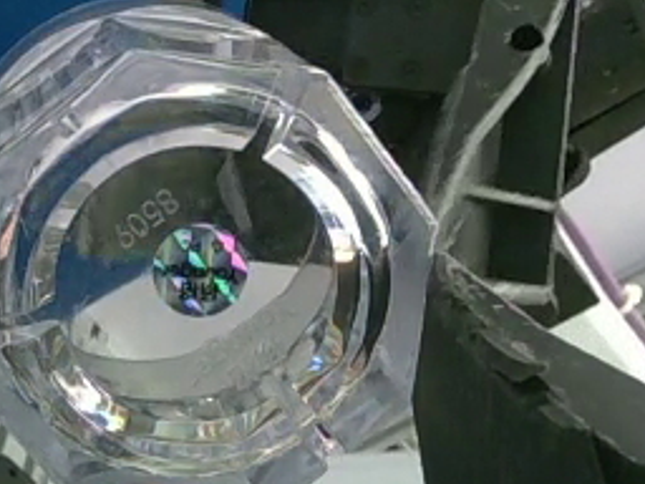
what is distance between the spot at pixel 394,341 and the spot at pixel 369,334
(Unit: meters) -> Around 0.004m.
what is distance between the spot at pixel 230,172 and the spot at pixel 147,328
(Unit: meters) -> Around 0.024m.
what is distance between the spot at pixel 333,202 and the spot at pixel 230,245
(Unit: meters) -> Around 0.015m.
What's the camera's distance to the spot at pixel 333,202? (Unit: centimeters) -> Estimated at 13.0cm.
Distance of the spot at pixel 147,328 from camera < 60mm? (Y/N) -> N
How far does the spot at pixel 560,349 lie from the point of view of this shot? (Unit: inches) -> Maybe 4.3in.
